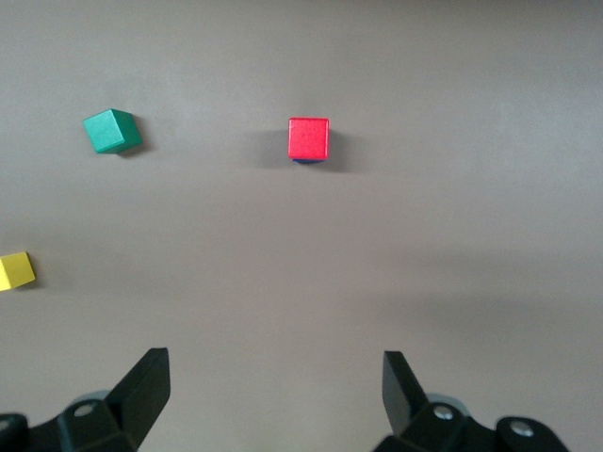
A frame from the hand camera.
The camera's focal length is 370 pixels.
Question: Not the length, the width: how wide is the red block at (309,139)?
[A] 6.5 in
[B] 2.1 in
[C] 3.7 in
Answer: [B] 2.1 in

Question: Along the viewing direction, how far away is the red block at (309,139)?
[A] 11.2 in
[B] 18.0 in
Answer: [B] 18.0 in

